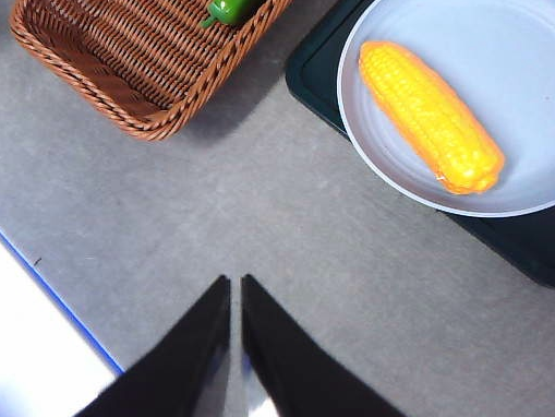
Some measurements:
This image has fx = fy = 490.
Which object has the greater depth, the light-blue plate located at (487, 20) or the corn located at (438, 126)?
light-blue plate
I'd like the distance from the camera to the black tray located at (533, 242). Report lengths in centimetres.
34.4
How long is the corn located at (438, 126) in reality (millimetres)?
136
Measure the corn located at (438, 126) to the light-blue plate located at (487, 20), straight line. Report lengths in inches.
4.7
